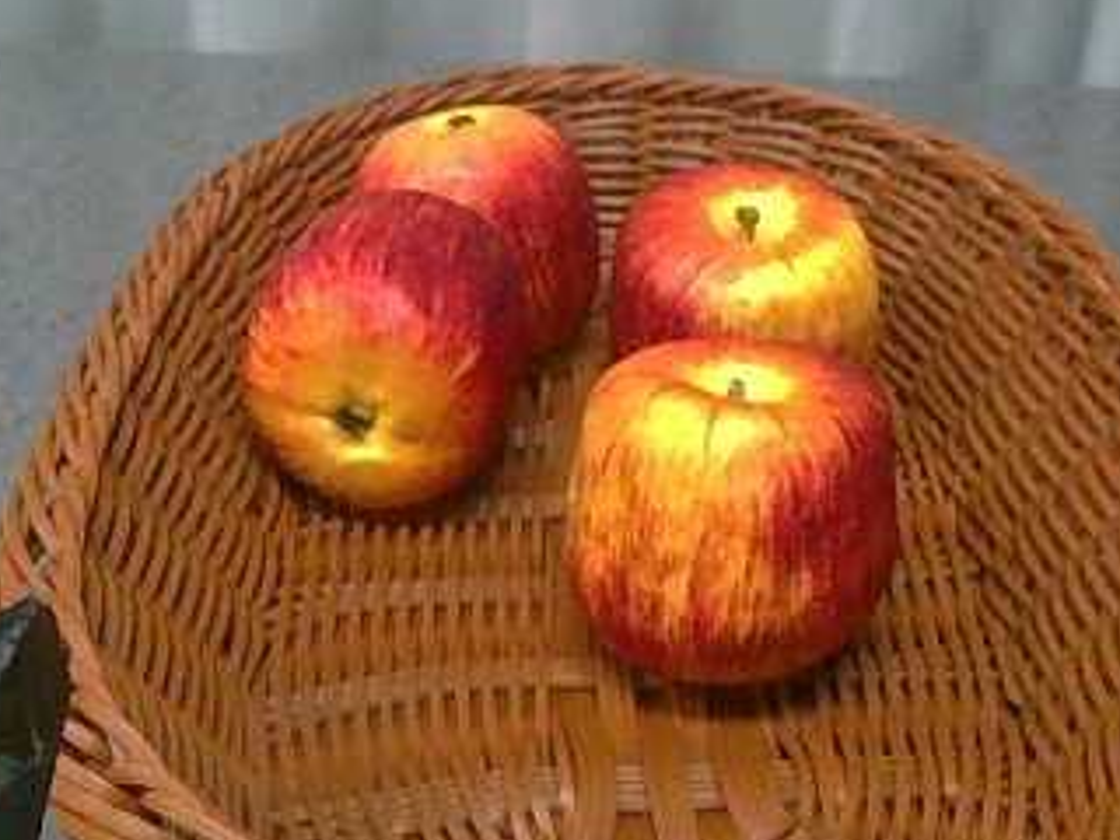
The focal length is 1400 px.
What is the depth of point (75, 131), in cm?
58.0
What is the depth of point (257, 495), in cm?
33.0
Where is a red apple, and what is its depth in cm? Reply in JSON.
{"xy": [733, 246], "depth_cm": 34.0}
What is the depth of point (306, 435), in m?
0.322
